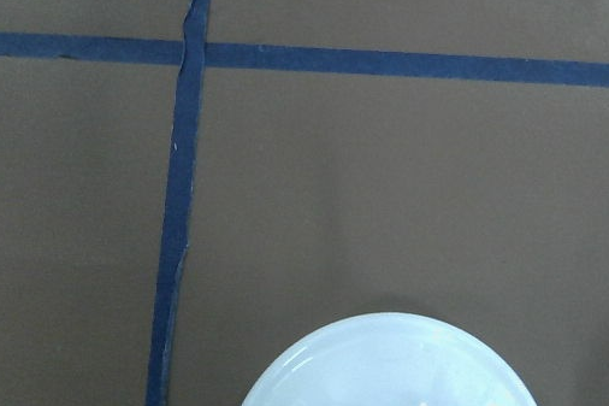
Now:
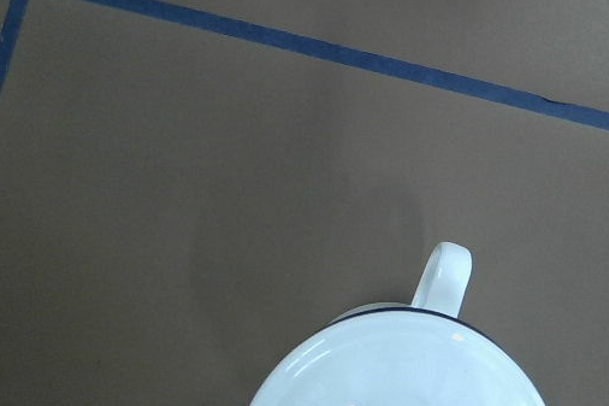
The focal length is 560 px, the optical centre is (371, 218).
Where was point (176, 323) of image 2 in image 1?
out of view
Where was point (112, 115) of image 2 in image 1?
[364, 225]
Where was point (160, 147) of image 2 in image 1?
[445, 259]
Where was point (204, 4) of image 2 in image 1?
[455, 45]
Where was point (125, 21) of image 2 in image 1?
[351, 88]
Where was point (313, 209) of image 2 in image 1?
out of view
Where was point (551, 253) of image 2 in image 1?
out of view
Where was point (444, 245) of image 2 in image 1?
out of view
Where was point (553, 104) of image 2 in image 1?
out of view
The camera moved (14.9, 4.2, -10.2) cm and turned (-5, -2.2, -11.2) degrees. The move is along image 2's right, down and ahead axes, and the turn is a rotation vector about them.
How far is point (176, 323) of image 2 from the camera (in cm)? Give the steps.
Match in image 1: out of view, so can't triangulate
Estimated depth ≈ 30.1 cm
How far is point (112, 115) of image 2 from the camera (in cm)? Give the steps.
Match in image 1: (364, 225)
Lens distortion: small
Corrected for the turn = (364, 225) rotated by (5, 2.2, 11.2) degrees = (389, 177)
Parallax in x = 389 - 112 = 277 px
Pixels from centre = 389 - 371 = 18 px
Depth = (focal length * move right - pixels from centre * move ahead) / parallax = (560 * 14.9 - 18 * (-10.2)) / 277 = (8344 - (-183.6)) / 277 = 8527.6 / 277 = 30.8 cm
